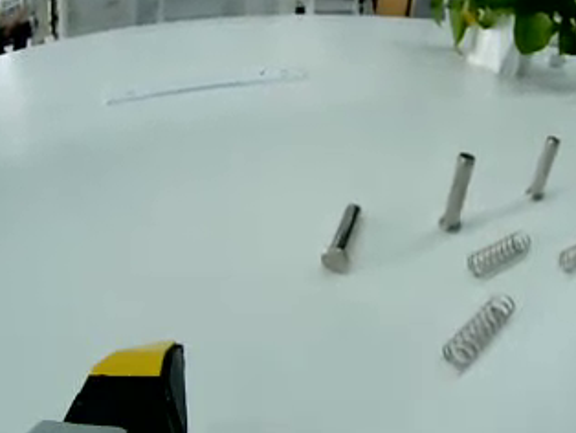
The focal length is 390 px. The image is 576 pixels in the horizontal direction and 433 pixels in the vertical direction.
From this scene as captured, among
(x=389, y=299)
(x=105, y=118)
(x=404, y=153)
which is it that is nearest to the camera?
(x=389, y=299)

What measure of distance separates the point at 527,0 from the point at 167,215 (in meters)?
0.645

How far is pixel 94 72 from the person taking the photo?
57.9 cm

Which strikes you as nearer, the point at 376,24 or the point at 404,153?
the point at 404,153

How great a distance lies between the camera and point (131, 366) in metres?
0.091

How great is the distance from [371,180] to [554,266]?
0.160 metres

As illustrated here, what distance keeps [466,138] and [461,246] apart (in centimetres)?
19.0

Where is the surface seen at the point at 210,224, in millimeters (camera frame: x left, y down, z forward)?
(55, 6, 267)

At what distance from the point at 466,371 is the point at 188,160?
275mm

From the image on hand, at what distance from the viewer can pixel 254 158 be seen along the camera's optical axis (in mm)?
340

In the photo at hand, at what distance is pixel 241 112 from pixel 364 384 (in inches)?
13.02

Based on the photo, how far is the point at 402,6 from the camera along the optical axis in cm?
376.0

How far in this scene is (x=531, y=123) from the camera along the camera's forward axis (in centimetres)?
43.2

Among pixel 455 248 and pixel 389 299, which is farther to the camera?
pixel 455 248

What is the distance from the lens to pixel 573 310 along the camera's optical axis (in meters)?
0.188

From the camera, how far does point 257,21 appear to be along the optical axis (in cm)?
93.7

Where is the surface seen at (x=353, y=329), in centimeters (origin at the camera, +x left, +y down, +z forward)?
(-3.2, 5.9, 19.6)

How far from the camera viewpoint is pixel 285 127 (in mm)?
395

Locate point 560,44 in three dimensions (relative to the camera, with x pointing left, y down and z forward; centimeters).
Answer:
(-52.1, -34.2, 57.2)

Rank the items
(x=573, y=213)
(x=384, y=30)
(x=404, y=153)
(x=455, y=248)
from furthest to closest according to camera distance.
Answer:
(x=384, y=30)
(x=404, y=153)
(x=573, y=213)
(x=455, y=248)

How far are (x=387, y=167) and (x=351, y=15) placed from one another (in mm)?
967

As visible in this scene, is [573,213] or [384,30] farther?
[384,30]

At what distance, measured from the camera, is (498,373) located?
0.164 meters
